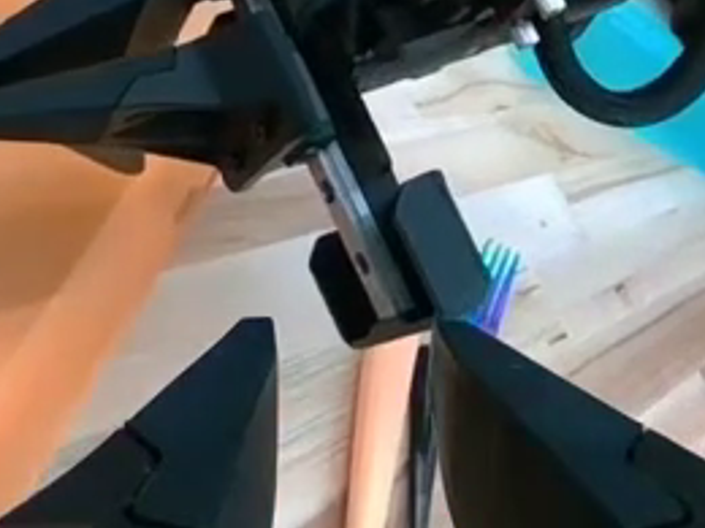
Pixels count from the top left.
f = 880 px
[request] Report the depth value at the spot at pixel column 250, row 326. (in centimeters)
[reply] 10.4 cm.
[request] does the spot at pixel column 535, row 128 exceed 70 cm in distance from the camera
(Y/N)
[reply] N.
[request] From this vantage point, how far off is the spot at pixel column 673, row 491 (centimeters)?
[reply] 6.7 cm.
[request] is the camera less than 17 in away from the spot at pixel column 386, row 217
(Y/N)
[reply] Y.
